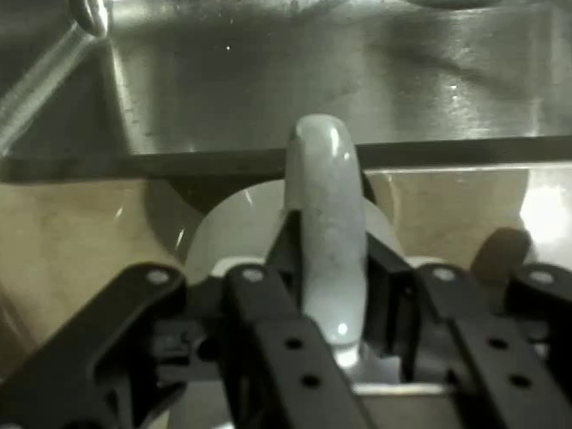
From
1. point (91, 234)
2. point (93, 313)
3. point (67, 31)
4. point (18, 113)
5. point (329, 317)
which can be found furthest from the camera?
point (67, 31)

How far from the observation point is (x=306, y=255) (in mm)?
143

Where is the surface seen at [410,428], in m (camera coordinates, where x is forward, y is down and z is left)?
(0.092, 0.030, -0.017)

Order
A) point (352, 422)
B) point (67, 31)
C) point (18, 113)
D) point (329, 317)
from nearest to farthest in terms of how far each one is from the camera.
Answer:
point (352, 422), point (329, 317), point (18, 113), point (67, 31)

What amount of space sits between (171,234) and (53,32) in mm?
174

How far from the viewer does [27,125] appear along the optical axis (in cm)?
31.5

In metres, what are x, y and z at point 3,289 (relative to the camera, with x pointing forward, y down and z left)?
(0.319, 0.040, 0.150)

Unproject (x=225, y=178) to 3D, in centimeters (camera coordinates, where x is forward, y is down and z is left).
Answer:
(26.6, -1.6, 2.6)

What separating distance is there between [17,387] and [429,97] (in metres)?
0.325

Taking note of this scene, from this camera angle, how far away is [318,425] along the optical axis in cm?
8.1

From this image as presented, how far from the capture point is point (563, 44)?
39.4cm

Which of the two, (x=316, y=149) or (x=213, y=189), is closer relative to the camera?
(x=316, y=149)

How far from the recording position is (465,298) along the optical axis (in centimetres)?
12.2

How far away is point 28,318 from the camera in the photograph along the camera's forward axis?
0.330m

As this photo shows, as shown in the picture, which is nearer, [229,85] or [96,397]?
[96,397]

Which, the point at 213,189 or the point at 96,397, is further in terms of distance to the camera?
the point at 213,189

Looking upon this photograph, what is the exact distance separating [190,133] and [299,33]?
10.5cm

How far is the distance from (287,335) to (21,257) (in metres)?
0.244

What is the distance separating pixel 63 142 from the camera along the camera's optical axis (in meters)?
0.317

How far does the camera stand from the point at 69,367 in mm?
95

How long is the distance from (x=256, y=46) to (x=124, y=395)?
0.325m

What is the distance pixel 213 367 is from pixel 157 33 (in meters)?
0.330

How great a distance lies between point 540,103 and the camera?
0.374m
